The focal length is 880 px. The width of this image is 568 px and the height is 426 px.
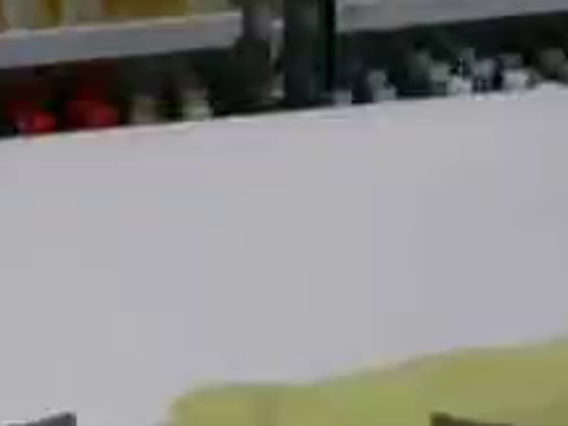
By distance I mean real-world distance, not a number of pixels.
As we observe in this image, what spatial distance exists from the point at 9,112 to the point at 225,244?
2.523 feet

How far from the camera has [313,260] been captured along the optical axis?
416 mm

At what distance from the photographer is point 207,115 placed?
46.45 inches

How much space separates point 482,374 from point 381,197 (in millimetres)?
153

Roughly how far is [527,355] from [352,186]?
6.42 inches

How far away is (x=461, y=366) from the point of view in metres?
0.345

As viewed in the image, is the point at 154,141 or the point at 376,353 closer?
the point at 376,353

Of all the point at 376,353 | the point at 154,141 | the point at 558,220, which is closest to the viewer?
the point at 376,353

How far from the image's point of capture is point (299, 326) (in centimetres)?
36.7

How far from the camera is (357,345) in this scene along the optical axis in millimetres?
357

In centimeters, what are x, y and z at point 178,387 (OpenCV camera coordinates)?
(-4.1, 6.6, 33.0)

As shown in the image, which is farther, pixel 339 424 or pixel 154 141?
pixel 154 141

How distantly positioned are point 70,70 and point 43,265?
2.664 feet

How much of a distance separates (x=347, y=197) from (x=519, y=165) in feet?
0.358

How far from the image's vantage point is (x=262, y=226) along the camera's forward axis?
17.52 inches

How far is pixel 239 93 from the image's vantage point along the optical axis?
121.4cm

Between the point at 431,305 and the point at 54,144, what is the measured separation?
27.1cm

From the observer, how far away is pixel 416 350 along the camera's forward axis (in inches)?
13.94

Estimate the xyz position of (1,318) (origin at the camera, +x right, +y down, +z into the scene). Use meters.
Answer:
(-0.122, 0.046, 0.367)

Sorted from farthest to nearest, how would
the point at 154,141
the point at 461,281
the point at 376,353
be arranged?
the point at 154,141
the point at 461,281
the point at 376,353

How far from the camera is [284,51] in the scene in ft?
3.275

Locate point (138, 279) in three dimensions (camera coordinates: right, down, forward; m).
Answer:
(-0.068, 0.030, 0.397)
